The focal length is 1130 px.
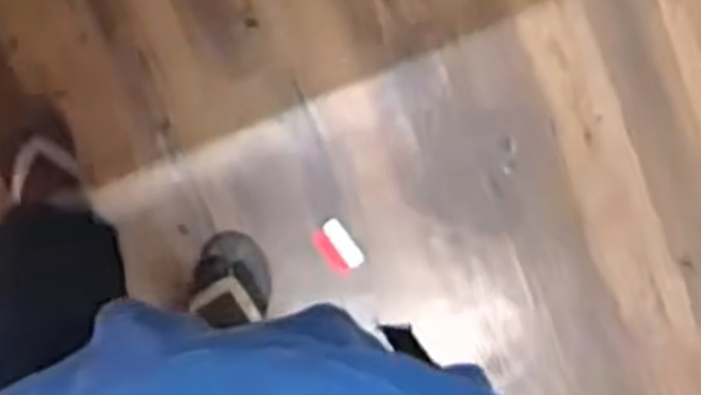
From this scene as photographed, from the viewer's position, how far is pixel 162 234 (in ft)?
5.269

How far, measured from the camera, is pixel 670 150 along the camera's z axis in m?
1.738

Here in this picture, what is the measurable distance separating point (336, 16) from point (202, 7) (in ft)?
0.631

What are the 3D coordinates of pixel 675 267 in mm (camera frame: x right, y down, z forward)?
(507, 109, 1758)

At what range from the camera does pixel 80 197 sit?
152.9 centimetres

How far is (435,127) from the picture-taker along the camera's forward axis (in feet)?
5.460

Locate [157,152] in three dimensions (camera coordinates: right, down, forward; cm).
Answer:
(-27.3, -6.4, 159.2)

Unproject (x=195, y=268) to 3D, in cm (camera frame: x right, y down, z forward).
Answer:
(-22.3, 10.3, 160.9)

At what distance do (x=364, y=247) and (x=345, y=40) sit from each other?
302 mm

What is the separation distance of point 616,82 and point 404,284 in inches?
17.58

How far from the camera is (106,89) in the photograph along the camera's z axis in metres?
1.578

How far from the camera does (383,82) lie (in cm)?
165.7

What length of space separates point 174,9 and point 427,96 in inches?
15.14

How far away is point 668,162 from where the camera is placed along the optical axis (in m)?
1.740

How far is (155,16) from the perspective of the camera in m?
1.589

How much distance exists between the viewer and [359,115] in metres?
1.641

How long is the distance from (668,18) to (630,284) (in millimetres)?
410

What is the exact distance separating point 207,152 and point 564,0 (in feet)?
1.886
